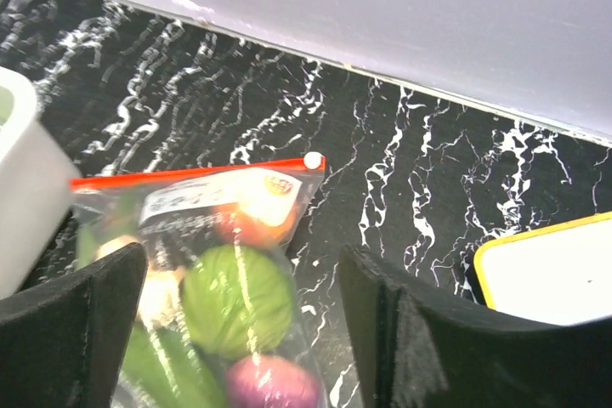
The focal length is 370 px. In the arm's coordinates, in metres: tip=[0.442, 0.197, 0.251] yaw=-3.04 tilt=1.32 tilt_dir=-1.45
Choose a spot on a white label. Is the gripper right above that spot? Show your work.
White label: at (257, 187)
Going straight down, the gripper lands at: (266, 314)
Offset right in the image ≈ -0.003 m
Offset up in the image ≈ 0.100 m
Image right, in the arm's axes = (cos(yaw), sin(yaw)) = (cos(-3.04), sin(-3.04)) = (-0.995, -0.101)
Image up, in the arm's axes = (-sin(yaw), cos(yaw)) = (0.101, -0.995)
Move = offset right × image right + offset up × image up = -0.003 × (-0.995, -0.101) + 0.100 × (0.101, -0.995) = (0.013, -0.099) m
Goal = tip + move = (0.442, 0.197) + (0.013, -0.099) = (0.455, 0.098) m
Length of the move = √(0.013² + (-0.099)²) = 0.100 m
Lined up (within 0.02 m)? 0.100 ≥ 0.02, so no
